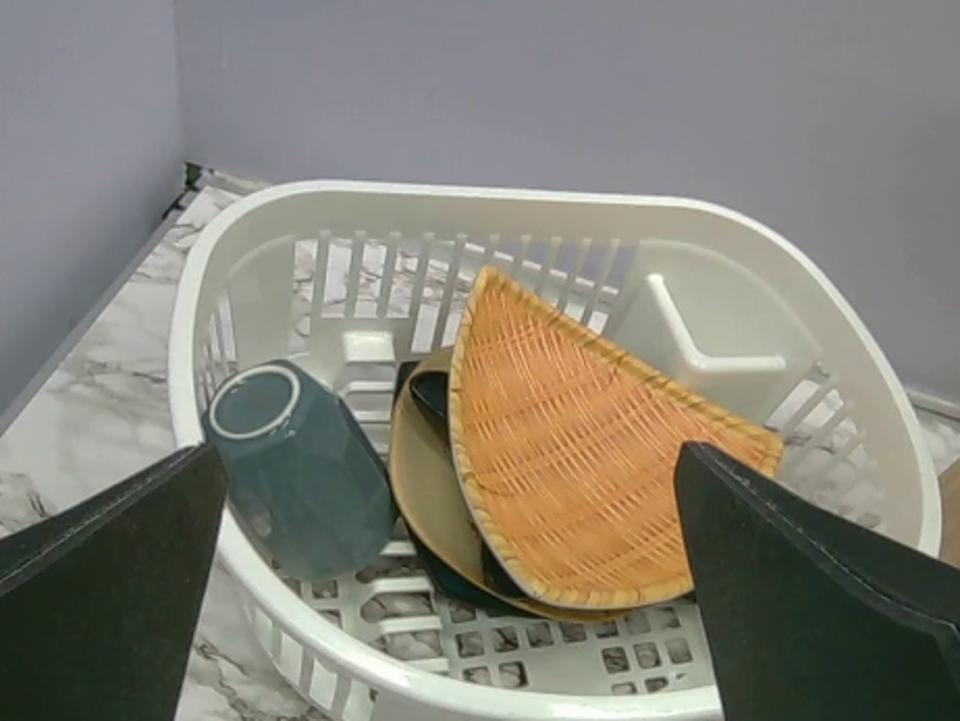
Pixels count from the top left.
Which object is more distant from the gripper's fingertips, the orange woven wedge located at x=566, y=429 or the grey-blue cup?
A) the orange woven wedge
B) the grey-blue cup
A)
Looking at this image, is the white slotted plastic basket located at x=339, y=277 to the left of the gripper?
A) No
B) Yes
B)
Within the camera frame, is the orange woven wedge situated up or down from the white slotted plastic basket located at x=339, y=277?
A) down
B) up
A)
